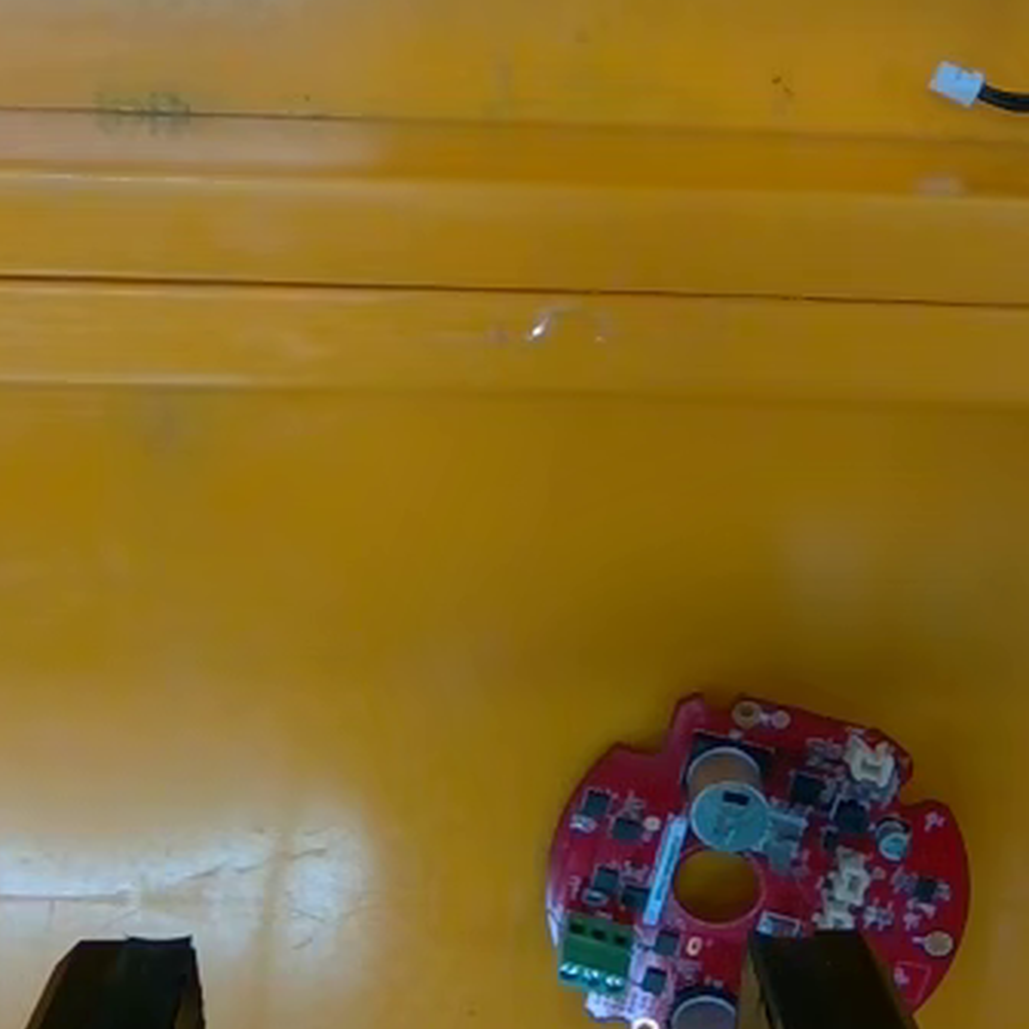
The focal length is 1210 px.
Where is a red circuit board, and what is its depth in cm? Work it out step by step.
Location: (837, 834)
Edge pixels: (550, 887), (960, 832)
Apparent size = sqrt((960 - 550)^2 + (887 - 832)^2) = 414 px
Real size ≈ 9.0 cm
Distance from the camera = focal length * real size / apparent size = 1210 * 9.0 / 414 = 26.3 cm
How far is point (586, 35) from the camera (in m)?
0.223
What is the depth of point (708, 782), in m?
0.248
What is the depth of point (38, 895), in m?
0.271
